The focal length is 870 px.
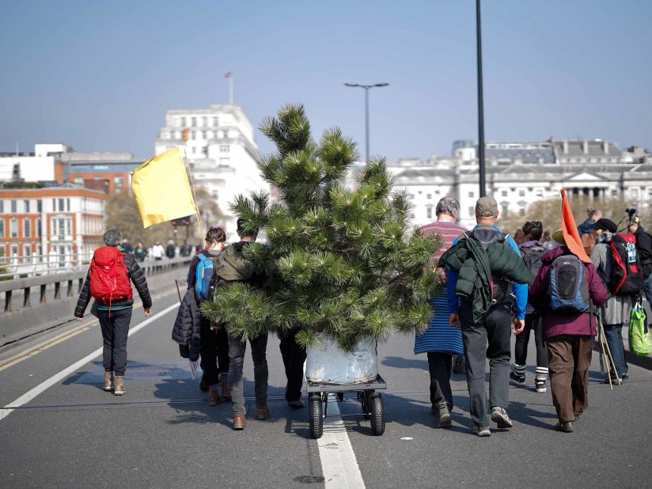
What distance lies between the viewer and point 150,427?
7940 millimetres

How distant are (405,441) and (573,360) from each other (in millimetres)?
1713

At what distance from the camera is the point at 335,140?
289 inches

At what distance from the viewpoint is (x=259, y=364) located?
26.8 ft

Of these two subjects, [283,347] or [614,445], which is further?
[283,347]

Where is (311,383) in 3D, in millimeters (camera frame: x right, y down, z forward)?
(-125, 1184, 7409)

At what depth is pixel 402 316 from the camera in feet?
23.8

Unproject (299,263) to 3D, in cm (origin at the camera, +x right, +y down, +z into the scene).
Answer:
(-21, 15, 695)

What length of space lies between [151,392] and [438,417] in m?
3.73

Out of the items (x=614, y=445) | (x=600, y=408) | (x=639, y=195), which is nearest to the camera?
(x=614, y=445)

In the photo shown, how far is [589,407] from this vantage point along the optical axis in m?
8.44

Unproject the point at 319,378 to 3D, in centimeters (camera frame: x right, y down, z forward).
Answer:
(-6, 115, 743)

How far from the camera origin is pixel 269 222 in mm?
7301

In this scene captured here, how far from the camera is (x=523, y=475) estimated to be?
6047 mm

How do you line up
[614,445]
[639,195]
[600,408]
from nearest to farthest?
[614,445] < [600,408] < [639,195]

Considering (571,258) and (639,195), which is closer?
(571,258)

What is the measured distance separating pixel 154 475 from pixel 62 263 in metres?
28.2

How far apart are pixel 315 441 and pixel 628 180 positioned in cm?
7450

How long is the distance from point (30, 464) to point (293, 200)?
2961mm

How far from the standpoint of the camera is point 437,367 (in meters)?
7.75

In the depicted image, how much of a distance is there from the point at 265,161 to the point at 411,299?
1.73 m

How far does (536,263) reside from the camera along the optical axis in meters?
9.84
